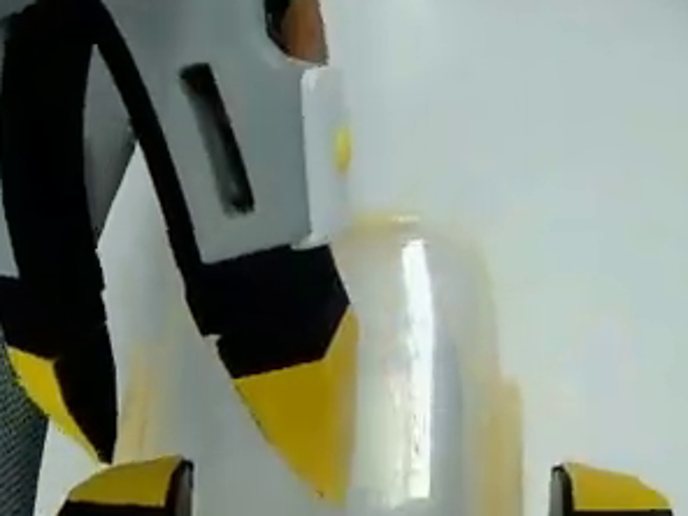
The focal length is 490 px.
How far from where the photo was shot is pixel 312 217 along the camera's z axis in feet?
0.262

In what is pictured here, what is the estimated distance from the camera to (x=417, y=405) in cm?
20.5

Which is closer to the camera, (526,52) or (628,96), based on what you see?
(628,96)

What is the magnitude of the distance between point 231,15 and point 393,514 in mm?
186

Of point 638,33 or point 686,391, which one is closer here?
point 686,391

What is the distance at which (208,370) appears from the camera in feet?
0.724

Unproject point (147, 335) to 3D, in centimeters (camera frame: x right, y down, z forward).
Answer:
(-9.9, 4.0, 23.2)

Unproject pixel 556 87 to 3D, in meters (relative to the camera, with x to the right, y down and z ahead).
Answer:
(0.146, -0.116, 0.299)

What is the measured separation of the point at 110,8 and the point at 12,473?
25.2cm

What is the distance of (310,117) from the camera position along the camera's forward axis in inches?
2.96

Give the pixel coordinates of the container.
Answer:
[356, 498]

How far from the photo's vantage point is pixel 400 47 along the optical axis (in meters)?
0.331

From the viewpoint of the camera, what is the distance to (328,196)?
81 millimetres

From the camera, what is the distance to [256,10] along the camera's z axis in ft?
0.228

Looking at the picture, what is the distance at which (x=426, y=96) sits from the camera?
30.1 cm

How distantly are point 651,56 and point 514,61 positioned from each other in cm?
12.7

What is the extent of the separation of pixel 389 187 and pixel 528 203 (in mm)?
78

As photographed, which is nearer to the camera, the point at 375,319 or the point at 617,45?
the point at 375,319
